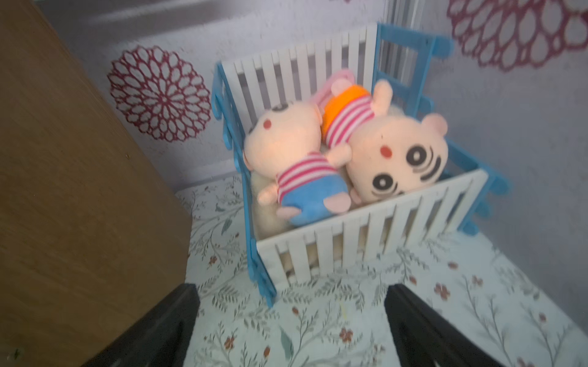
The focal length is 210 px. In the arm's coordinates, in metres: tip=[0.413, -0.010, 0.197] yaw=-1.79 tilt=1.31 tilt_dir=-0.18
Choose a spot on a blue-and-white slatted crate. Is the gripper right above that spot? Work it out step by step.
Blue-and-white slatted crate: pixel (366, 231)
Where the gripper would land: below the image
Offset right in the image ≈ 0.073 m
Offset up in the image ≈ 0.114 m
Image right, in the arm's axes = (cos(yaw), sin(yaw)) = (cos(-1.79), sin(-1.79)) = (-0.217, -0.976)
Image up, in the arm's axes = (-sin(yaw), cos(yaw)) = (0.976, -0.217)
Move = offset right × image right + offset up × image up = 0.073 × (-0.217, -0.976) + 0.114 × (0.976, -0.217) = (0.095, -0.096) m
Target = tip + move = (0.413, -0.010) + (0.095, -0.096) = (0.508, -0.106) m
Distance to move = √(0.095² + (-0.096)²) = 0.135 m
Lined up (within 0.02 m)? 0.135 ≥ 0.02, so no
